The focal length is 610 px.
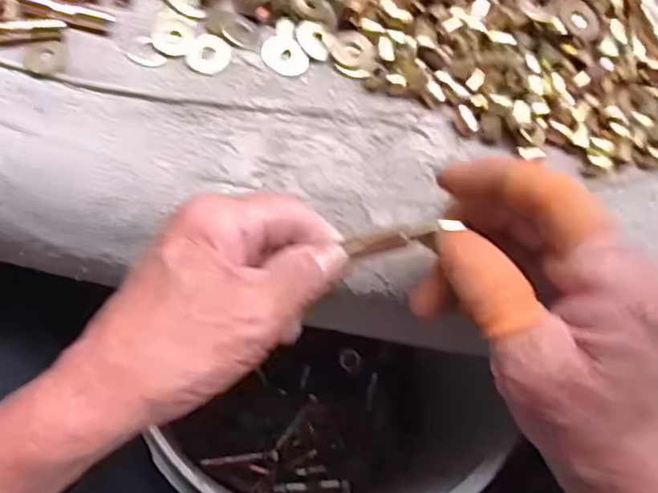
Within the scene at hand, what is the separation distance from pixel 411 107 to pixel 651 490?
7.30 inches

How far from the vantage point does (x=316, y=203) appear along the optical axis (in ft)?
0.946

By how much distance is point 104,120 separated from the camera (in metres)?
0.280

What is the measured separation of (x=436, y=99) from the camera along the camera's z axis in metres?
0.316

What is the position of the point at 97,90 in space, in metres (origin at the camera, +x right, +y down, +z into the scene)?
(-0.115, -0.078, 0.284)

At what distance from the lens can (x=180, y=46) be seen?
30.1cm

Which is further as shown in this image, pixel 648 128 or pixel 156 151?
pixel 648 128

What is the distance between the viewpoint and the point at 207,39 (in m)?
0.302

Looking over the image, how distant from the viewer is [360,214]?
291 millimetres

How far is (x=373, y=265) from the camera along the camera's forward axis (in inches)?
11.35

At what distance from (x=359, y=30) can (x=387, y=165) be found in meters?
0.077

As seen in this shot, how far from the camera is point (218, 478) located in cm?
52.6

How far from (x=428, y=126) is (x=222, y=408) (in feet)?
1.337

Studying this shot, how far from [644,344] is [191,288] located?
5.76 inches

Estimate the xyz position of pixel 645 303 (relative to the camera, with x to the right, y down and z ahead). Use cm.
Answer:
(9.7, 1.7, 21.1)

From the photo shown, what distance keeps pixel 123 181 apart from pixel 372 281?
4.89 inches

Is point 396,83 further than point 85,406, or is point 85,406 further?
point 396,83

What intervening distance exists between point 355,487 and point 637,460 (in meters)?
0.369

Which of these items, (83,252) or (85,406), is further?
(83,252)

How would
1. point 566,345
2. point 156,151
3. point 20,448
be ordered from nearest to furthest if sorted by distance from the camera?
point 20,448 < point 566,345 < point 156,151

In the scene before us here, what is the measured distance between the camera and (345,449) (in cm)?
56.1

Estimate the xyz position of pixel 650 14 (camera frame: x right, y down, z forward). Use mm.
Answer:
(162, -121, 336)

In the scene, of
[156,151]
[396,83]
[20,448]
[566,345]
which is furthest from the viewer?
[396,83]
